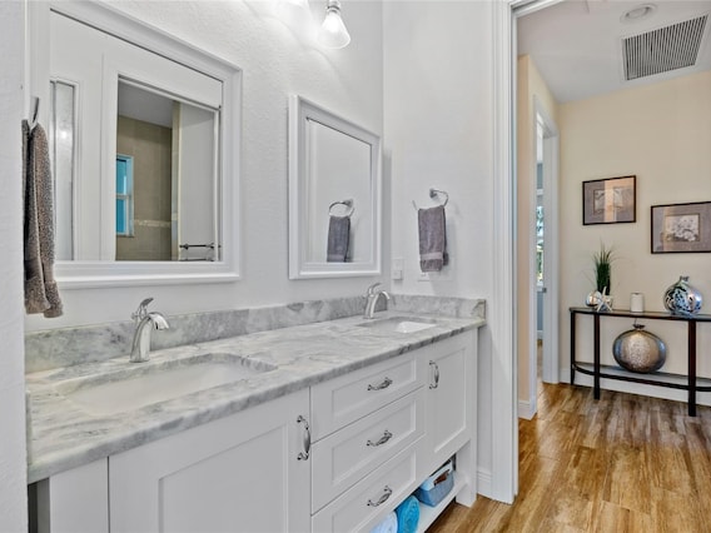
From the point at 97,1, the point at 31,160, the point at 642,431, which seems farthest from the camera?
the point at 642,431

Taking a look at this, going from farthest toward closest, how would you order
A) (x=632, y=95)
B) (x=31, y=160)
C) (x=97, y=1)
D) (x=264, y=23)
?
(x=632, y=95), (x=264, y=23), (x=97, y=1), (x=31, y=160)

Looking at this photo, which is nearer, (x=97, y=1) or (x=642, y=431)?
(x=97, y=1)

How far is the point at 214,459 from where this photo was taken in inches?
32.5

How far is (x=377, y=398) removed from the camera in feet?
4.14

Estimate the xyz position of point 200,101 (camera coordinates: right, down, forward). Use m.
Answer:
(-0.54, -0.58, 1.44)

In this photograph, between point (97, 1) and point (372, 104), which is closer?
point (97, 1)

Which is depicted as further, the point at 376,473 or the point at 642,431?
the point at 642,431

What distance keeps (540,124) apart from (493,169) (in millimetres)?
1849

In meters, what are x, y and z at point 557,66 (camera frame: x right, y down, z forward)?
(1.57, -1.55, 3.05)

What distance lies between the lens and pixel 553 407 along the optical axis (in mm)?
3025

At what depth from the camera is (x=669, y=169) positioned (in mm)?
3153

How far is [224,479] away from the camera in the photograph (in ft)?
2.77

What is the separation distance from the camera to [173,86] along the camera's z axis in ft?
4.48

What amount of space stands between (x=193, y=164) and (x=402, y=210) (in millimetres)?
1187

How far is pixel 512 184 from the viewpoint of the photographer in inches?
74.7

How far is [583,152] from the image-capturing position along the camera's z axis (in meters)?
3.57

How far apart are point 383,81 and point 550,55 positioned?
148 centimetres

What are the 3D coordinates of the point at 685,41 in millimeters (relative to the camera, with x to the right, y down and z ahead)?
(2237, -1522, 2635)

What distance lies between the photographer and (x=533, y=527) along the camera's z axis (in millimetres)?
1660

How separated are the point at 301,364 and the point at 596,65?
3286 millimetres

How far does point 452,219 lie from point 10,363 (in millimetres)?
1844

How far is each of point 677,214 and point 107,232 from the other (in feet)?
12.5
